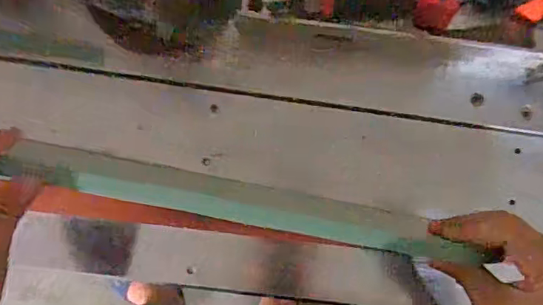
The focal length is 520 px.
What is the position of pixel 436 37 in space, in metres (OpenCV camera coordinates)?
(0.183, -0.127, 0.569)

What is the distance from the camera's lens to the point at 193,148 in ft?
1.940

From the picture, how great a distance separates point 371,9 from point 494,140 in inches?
7.99

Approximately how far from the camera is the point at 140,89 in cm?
57.9

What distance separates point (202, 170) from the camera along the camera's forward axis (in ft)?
1.948

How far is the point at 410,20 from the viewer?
56.7 cm

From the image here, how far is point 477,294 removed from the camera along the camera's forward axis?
40.8 cm

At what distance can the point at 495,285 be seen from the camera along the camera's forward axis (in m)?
0.397

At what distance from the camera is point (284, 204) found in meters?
0.612

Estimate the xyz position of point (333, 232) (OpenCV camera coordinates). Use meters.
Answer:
(0.073, 0.095, 0.603)

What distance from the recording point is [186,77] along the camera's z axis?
587 mm

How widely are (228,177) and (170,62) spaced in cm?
14.3

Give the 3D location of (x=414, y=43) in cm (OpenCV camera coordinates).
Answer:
(16.0, -12.1, 57.6)

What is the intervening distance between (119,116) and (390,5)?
0.318m

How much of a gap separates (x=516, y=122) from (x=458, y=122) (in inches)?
2.48

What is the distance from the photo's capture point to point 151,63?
57.9 cm

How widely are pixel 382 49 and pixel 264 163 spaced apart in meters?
0.188
